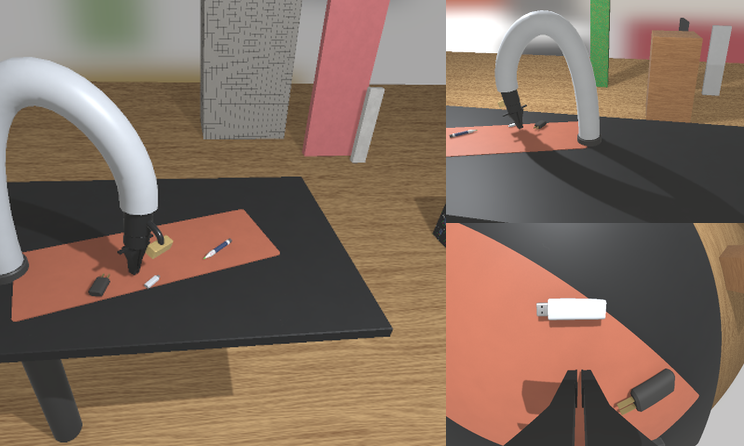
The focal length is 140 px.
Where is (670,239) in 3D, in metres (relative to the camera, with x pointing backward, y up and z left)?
(-0.089, 0.081, -0.068)

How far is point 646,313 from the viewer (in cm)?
10.5

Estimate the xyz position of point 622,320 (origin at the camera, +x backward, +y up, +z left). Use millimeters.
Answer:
(-101, 11, -21)

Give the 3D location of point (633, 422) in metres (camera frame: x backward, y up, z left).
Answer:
(-0.154, -0.116, -0.055)

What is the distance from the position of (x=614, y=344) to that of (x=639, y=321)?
0.03 metres

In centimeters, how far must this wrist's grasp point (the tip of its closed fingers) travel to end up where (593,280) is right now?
7.0

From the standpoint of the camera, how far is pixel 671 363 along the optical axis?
0.442 ft

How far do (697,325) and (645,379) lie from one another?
8.6cm

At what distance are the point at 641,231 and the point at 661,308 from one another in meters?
0.06

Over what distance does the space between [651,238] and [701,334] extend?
12.5cm

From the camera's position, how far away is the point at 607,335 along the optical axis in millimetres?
99

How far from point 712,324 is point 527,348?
213 mm

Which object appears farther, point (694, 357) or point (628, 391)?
point (694, 357)

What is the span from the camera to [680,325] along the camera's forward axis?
4.74 inches

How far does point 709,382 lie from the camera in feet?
0.65

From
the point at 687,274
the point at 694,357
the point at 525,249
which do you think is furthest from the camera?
the point at 694,357

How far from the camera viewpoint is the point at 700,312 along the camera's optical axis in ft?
0.41

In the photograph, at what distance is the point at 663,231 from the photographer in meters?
0.09

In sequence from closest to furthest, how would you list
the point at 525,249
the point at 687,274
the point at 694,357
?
the point at 525,249 < the point at 687,274 < the point at 694,357

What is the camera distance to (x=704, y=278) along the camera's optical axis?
0.370ft

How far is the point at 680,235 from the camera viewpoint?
9.0 cm

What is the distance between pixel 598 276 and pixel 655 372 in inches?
4.11

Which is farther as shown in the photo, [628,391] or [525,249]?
[628,391]

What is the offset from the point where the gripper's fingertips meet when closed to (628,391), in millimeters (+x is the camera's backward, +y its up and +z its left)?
(-29, -23, -45)

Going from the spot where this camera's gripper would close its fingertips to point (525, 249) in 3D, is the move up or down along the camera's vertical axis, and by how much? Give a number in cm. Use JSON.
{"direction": "up", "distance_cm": 8.7}
